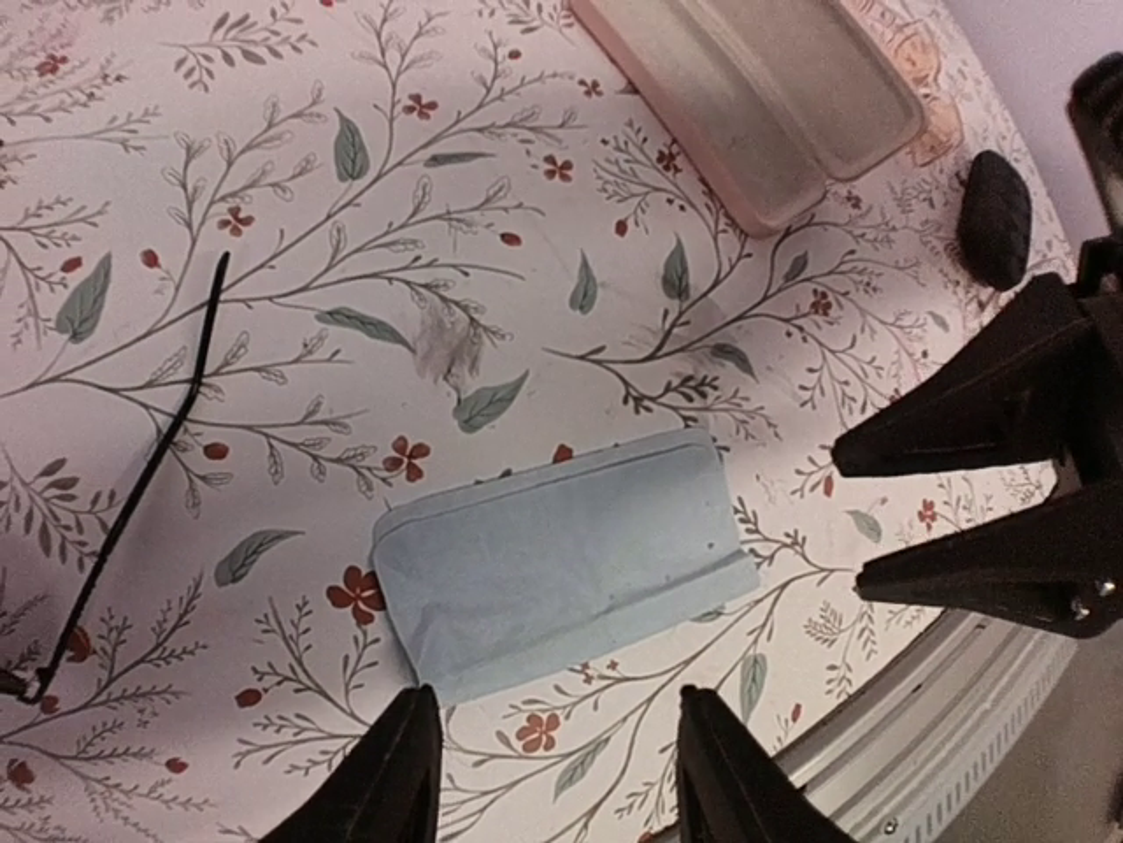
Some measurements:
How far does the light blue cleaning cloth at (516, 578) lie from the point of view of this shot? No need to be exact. About 19 cm
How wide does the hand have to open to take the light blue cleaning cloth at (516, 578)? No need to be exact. About 7 cm
